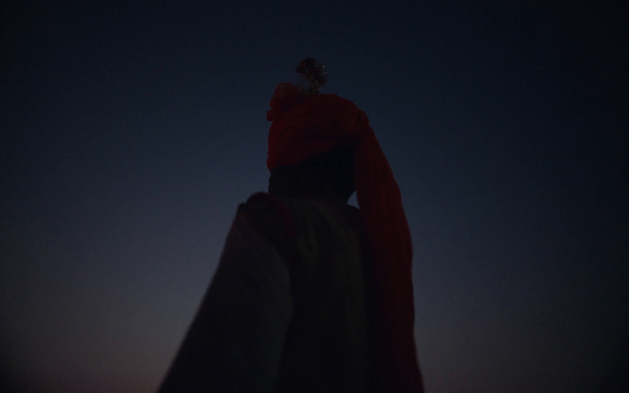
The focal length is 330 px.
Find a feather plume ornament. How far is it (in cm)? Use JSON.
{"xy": [312, 75], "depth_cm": 74.6}
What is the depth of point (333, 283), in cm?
36.2
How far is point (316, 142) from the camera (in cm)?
50.5
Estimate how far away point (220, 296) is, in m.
0.28
